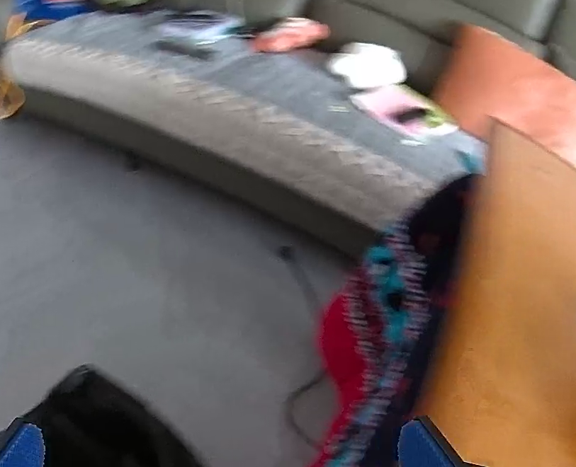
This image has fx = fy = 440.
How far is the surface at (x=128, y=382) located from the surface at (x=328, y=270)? roughly 617 millimetres
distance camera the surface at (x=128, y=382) roughly 854 millimetres
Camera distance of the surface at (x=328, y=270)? roughly 1216 millimetres
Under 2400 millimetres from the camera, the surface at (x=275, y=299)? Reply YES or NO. YES
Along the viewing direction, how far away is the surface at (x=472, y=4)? roughly 1170 millimetres
